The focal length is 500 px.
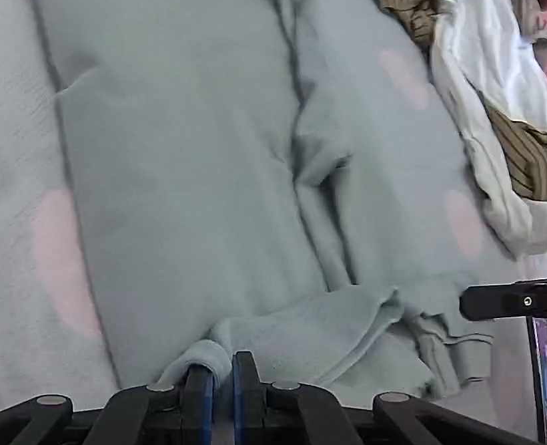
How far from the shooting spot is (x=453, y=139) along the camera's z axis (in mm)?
489

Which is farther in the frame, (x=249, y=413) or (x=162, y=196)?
(x=162, y=196)

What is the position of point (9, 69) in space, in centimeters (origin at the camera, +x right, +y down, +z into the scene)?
(-10.5, -6.3, 17.5)

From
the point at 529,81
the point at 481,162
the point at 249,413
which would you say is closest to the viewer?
the point at 249,413

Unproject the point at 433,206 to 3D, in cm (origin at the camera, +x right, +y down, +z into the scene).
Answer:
(13.0, -1.3, 39.1)

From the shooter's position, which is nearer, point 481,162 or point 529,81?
point 481,162

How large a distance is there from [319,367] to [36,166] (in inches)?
5.12

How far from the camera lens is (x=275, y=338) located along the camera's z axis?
0.586 ft

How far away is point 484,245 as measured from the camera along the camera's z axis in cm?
44.1

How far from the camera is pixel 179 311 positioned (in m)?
0.171

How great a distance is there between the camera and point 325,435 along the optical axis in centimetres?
8.0

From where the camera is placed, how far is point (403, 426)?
8.2 centimetres

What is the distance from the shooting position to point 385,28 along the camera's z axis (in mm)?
489

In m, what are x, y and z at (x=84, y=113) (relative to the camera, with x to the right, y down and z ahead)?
(-0.072, -0.043, 0.181)

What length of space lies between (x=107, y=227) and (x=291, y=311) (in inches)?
3.00

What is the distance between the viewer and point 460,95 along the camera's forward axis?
0.493 meters

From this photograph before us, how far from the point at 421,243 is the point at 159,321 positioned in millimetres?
236

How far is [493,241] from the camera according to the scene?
465 mm

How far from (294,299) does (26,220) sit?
11.6 cm

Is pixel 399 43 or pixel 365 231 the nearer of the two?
pixel 365 231

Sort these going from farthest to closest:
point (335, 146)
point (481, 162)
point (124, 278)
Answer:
point (481, 162)
point (335, 146)
point (124, 278)

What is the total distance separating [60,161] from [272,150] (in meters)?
0.118

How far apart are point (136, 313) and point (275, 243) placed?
0.075 meters
